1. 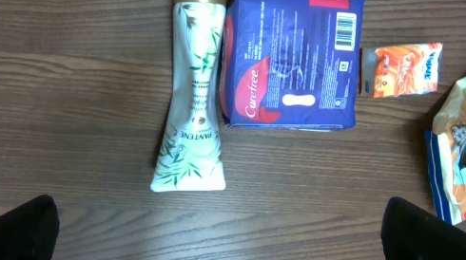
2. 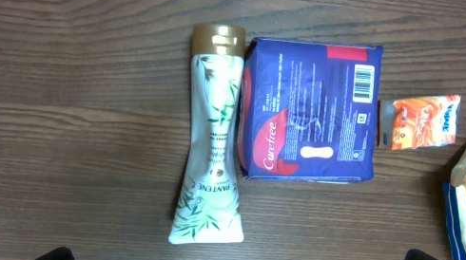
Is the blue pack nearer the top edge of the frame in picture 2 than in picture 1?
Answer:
no
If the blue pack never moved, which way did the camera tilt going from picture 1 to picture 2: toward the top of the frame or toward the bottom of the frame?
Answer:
toward the top of the frame
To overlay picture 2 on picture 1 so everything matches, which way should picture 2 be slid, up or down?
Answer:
up
